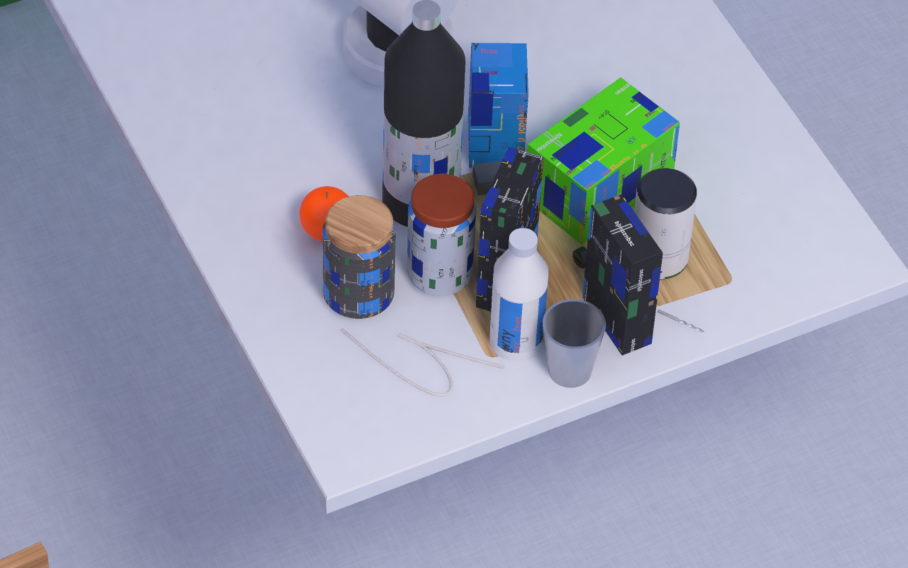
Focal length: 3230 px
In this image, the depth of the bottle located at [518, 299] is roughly 11.3 ft.
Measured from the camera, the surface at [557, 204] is 11.9 ft away.
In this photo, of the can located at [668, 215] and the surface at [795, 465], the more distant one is the surface at [795, 465].
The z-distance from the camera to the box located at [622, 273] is 11.3 ft.
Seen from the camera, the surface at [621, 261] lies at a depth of 11.3 ft.
